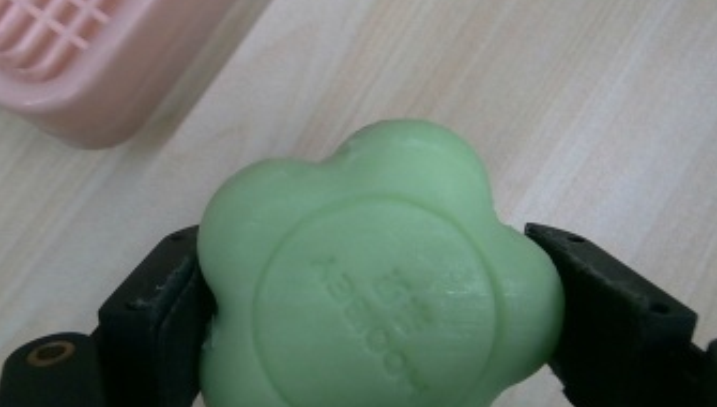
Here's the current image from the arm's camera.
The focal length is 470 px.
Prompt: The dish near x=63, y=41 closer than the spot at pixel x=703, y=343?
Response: Yes

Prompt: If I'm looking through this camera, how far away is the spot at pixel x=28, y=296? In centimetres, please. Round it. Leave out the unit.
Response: 14

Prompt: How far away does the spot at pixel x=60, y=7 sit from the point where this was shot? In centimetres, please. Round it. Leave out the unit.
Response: 14

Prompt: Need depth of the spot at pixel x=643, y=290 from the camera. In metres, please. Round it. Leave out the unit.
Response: 0.07

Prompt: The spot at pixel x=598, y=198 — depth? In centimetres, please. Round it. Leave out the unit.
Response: 16

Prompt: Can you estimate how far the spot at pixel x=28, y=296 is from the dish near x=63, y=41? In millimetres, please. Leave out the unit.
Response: 79

